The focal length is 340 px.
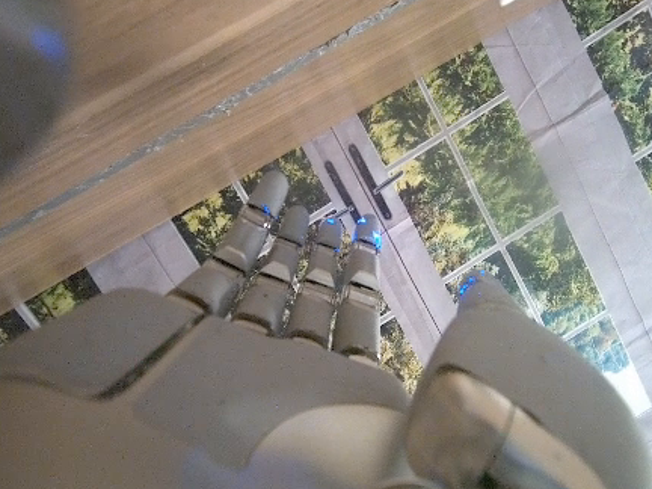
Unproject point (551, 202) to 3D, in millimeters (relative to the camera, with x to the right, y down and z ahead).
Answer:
(383, -65, 541)

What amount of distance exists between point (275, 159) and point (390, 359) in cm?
36.1

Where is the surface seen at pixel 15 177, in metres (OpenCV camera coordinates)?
(-0.192, -0.038, 0.233)

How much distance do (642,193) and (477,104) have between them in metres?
0.32

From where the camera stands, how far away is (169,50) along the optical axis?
0.20 m

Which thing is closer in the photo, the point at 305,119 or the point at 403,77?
the point at 305,119

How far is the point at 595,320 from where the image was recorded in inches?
21.61

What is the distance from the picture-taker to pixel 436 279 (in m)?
0.56

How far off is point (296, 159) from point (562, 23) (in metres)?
0.48

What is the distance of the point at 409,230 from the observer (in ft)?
1.81

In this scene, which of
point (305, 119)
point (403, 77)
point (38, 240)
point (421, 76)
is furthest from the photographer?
point (421, 76)

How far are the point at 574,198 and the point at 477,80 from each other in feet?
0.81

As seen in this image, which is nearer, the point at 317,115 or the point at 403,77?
the point at 317,115

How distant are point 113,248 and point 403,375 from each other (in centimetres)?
49.6

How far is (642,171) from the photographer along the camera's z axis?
0.53m

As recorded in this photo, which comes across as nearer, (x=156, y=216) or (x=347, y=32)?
(x=347, y=32)

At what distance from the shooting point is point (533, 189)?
54.1cm

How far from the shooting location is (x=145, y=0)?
0.16 m

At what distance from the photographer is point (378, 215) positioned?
0.55 metres

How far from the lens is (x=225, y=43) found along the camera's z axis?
212 millimetres

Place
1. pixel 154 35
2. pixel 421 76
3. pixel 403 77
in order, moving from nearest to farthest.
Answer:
pixel 154 35
pixel 403 77
pixel 421 76

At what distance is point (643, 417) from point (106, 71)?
86.9 cm

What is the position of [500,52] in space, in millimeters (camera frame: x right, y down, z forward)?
(283, -286, 534)
